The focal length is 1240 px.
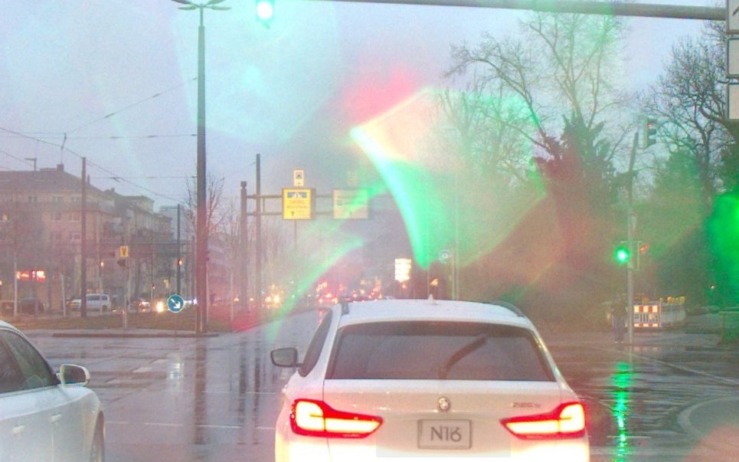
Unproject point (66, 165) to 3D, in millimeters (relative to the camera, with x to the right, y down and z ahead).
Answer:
(-11749, -2421, 48175)

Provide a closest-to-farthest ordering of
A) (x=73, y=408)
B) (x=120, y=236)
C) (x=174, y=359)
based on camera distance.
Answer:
1. (x=73, y=408)
2. (x=174, y=359)
3. (x=120, y=236)

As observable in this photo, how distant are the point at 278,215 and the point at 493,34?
63.0 m

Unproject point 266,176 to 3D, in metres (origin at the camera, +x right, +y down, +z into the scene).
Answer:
(-5.75, -2.87, 69.35)

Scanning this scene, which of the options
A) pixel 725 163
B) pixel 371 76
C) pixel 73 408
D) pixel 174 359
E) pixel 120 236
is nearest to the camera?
pixel 73 408

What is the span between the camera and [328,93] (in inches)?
2727

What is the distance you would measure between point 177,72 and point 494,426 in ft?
208

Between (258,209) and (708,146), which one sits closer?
(708,146)

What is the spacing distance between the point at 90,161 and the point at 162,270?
488cm

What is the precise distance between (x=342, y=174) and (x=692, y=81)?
2093 inches

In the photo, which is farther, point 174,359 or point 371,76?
point 371,76

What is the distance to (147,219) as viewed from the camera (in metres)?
44.6

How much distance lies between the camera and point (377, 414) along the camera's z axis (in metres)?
6.39

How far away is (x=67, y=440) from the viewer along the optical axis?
24.1 ft

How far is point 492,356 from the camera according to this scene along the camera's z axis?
644 centimetres

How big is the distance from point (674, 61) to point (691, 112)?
687 mm

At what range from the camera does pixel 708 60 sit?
16.5 m

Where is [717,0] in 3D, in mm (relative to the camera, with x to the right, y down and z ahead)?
(4598, -2897, 16430)

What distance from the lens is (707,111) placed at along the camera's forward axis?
16598 mm

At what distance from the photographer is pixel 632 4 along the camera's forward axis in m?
16.8

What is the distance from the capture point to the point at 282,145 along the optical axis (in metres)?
69.2

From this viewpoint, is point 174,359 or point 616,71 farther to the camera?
point 174,359

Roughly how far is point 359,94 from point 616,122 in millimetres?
52844
